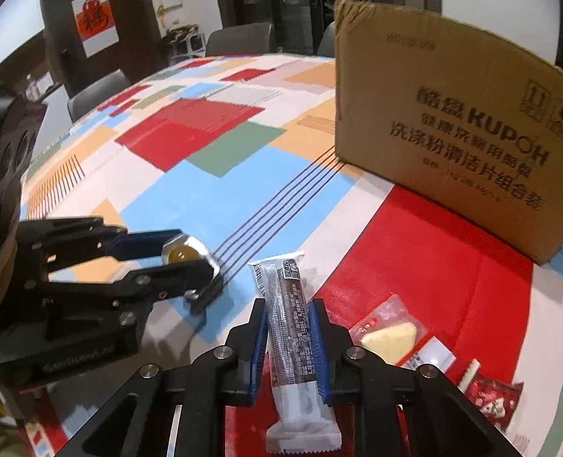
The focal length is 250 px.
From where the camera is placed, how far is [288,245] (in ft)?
0.59

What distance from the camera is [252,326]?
9.5cm

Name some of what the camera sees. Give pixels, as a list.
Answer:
- red-wrapped snack [490,397]
- clear packet [395,333]
- long clear-wrapped snack bar [291,323]

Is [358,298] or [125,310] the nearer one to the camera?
[125,310]

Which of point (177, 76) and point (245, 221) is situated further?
point (177, 76)

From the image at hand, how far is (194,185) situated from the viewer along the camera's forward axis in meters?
0.24

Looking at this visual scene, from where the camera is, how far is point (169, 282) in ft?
0.39

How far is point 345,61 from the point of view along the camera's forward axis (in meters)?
0.15

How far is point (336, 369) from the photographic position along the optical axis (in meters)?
0.07

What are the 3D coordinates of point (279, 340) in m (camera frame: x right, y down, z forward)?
(-0.001, 0.052, 0.106)

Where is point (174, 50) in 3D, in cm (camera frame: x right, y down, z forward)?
(-96.9, -161.0, 164.1)

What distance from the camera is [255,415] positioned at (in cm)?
10.8

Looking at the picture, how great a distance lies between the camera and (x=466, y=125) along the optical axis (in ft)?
0.40

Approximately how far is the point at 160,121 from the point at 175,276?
37.9 cm

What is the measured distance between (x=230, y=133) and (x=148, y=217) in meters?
0.15

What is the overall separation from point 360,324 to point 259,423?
8.3 centimetres

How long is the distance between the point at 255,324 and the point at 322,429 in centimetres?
5.7

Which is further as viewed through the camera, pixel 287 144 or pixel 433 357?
pixel 287 144
